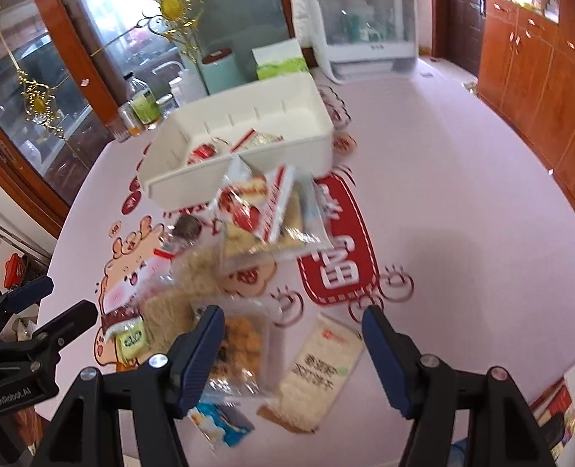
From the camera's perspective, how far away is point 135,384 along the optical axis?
6.0 centimetres

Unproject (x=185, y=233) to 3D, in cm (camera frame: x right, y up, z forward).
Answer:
(-15.0, 0.1, 36.0)

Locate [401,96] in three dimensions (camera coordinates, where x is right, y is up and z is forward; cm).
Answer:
(25.6, 31.4, 48.6)

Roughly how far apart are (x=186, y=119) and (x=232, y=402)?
538 mm

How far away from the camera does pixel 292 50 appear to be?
0.555 meters

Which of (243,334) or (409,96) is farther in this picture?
(409,96)

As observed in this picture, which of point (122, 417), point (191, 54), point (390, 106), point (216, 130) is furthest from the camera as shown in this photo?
point (191, 54)

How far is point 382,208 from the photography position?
333mm

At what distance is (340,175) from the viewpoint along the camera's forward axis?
38.2 centimetres

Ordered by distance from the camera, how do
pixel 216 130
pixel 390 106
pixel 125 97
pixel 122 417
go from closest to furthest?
pixel 122 417
pixel 390 106
pixel 216 130
pixel 125 97

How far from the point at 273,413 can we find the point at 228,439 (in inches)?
2.26

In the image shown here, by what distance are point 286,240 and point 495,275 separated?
0.273m

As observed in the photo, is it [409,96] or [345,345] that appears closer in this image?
[345,345]

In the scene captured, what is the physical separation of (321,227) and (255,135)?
250mm

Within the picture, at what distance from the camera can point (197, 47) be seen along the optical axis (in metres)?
0.576

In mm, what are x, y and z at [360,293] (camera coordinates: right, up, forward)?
(82, -68, 277)

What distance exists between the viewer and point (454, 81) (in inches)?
20.03

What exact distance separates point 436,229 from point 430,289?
0.279 ft

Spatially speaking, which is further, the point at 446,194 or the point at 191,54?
the point at 191,54

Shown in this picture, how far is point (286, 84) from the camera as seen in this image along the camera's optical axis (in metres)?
0.463

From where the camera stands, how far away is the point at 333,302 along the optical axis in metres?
0.278

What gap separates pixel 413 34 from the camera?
42.6cm

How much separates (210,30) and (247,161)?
55.2 cm
